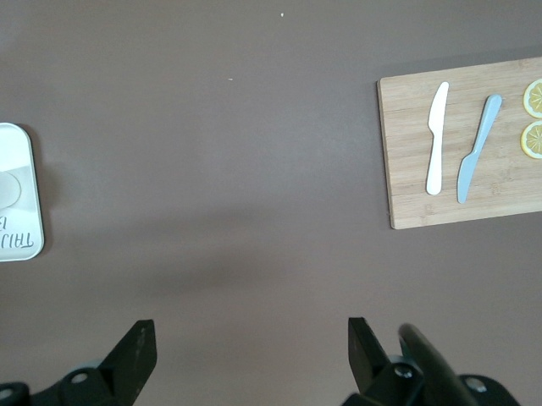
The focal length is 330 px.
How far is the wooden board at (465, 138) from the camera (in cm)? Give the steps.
True size: about 23.7 cm
Endpoints: (457, 68), (476, 218)
Size in pixels = sqrt((476 - 457)^2 + (218 - 68)^2) = 151 px
Depth = focal length * true size / size in pixels = 330 * 23.7 / 151 = 51.8 cm
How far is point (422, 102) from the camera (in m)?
0.50
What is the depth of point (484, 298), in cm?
54.6
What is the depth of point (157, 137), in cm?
52.1
